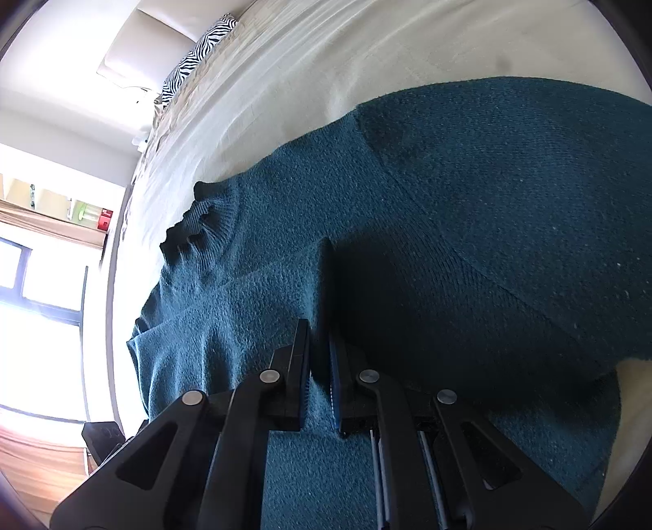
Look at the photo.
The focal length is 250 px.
Say how much deeper point [148, 352] sits than point [274, 174]. In millimetres, please.
=> Roughly 62 mm farther from the camera.
In this picture, how far from the camera is point [293, 387] in millimetres?
=> Depth: 73 mm.
Range to point [472, 143] in millimetres?
=> The camera is 91 mm from point [472, 143].
How far is point [139, 110] from me, looking through this camera in millimetres?
=> About 1275 mm.
Report the depth value at point [348, 74]. In millimetres, please.
=> 164 mm from the camera.
What depth does the camera see point [404, 283] at in millimetres?
=> That's 104 mm.
